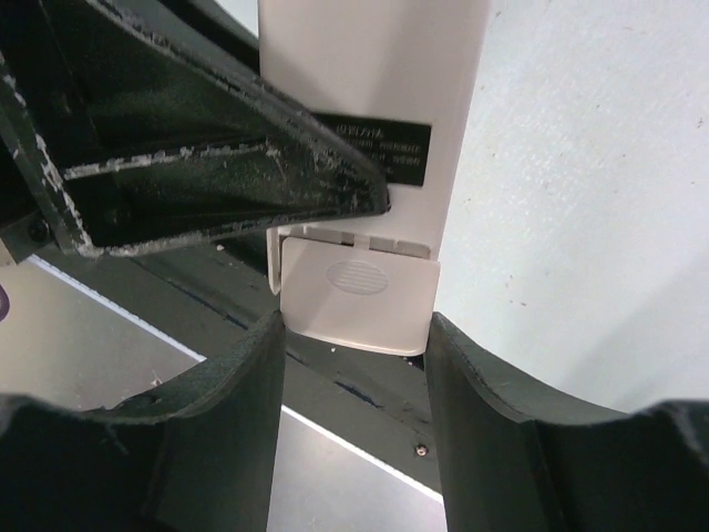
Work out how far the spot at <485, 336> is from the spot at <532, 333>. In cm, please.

3.6 centimeters.

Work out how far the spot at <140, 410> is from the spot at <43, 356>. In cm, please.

51.8 centimeters.

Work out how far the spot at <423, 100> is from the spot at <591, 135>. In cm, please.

21.5 centimeters.

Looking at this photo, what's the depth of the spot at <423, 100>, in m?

0.103 meters.

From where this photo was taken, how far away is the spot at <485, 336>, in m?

0.351 meters.

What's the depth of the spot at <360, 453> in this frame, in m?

0.428 meters.

